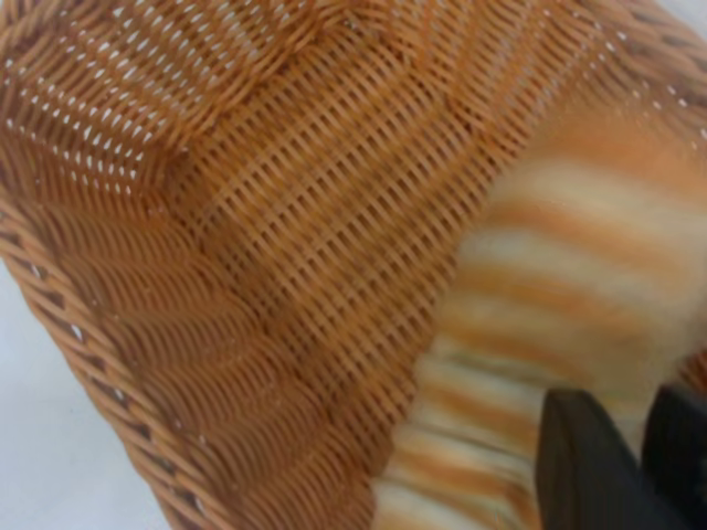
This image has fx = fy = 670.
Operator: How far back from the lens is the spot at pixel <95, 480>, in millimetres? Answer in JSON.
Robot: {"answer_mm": 292}
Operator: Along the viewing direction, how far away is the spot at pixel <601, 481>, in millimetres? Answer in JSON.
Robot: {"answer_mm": 93}
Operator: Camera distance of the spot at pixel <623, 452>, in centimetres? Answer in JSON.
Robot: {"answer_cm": 10.1}
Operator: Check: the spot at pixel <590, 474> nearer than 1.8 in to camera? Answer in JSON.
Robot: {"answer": false}
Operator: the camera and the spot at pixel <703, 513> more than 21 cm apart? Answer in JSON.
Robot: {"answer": false}
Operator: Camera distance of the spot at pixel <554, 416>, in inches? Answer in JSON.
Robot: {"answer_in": 4.6}
